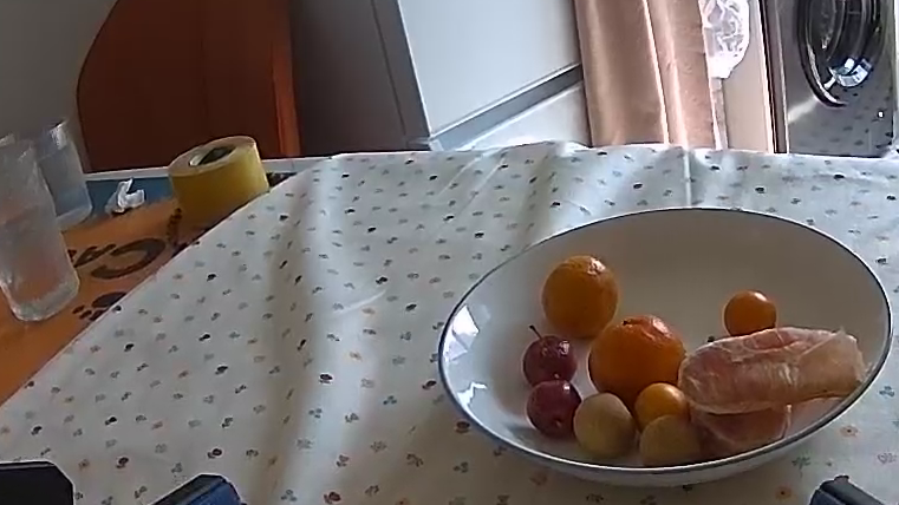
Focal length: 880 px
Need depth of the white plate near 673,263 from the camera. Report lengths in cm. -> 47.1 cm.
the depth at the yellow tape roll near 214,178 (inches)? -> 27.1 in.
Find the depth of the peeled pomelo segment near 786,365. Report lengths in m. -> 0.337 m.
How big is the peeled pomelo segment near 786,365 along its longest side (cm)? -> 7.4 cm.
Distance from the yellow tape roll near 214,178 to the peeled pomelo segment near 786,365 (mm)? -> 512 mm.
